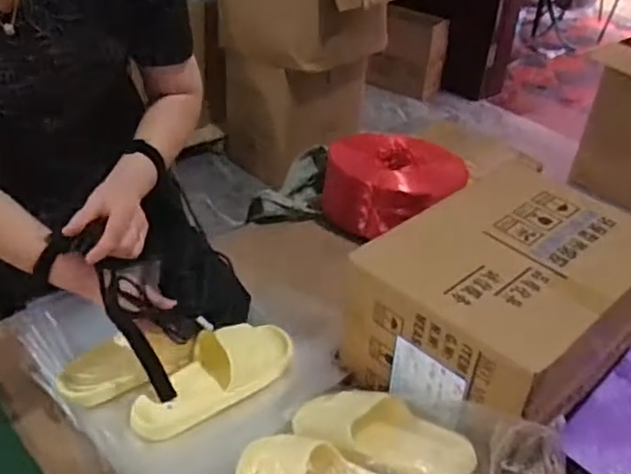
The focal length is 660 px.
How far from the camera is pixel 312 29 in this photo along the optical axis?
2028 millimetres

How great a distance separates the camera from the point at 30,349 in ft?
3.134

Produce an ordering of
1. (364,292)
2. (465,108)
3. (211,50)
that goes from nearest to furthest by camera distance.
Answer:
(364,292) → (211,50) → (465,108)

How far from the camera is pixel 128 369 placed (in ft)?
2.952

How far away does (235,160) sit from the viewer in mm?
2439

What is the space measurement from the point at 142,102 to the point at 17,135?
6.41 inches

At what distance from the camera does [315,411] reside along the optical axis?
0.843 m

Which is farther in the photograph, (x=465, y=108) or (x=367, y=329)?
(x=465, y=108)

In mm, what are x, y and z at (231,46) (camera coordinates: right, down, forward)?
(-284, -643, 2228)

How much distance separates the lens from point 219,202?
7.476ft

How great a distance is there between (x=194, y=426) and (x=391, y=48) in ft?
7.055

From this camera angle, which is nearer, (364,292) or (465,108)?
(364,292)

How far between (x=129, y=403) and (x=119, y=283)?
16.1 cm

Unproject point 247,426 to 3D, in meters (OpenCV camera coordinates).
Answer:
(-0.087, 0.243, 0.846)

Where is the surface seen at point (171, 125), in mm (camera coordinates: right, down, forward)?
(-203, -157, 932)

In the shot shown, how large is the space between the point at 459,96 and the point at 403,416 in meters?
2.258

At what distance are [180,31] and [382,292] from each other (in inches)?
17.35

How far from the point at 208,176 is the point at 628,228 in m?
1.711

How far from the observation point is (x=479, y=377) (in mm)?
736

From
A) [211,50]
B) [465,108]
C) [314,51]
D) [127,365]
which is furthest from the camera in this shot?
[465,108]

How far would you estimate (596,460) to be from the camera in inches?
32.83

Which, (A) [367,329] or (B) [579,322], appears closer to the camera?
(B) [579,322]

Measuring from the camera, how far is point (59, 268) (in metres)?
0.849
